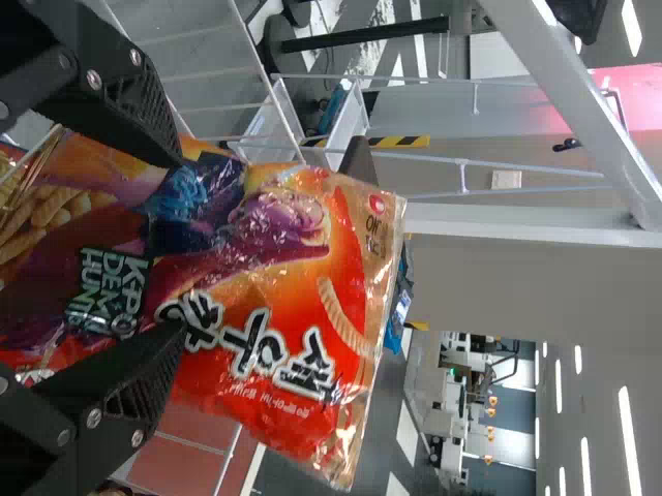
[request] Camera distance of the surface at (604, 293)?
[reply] Roughly 161 cm.
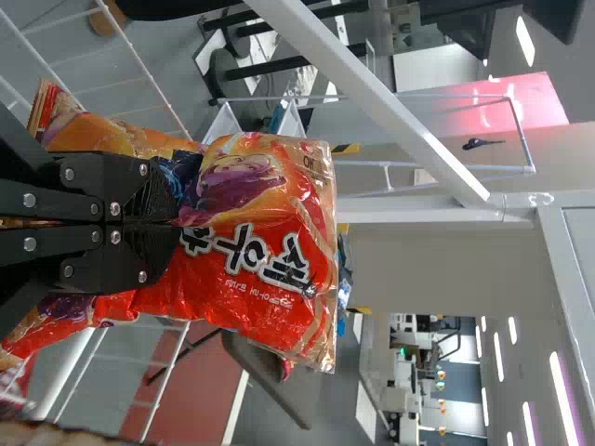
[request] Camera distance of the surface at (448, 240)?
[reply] Roughly 161 cm.
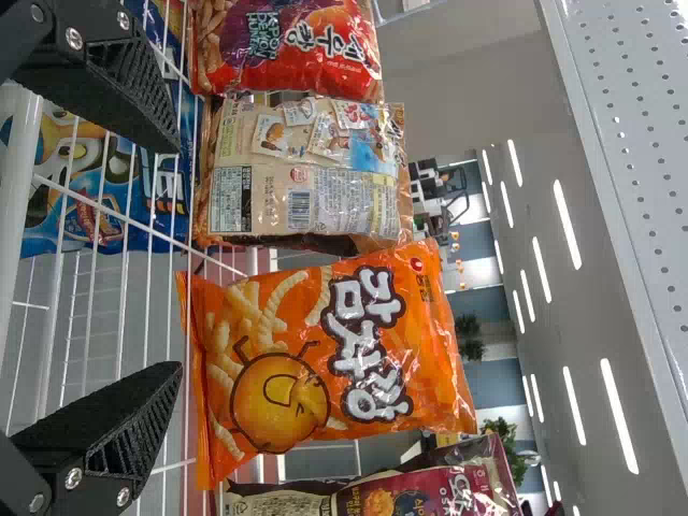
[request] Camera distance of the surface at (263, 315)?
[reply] Roughly 32 cm.
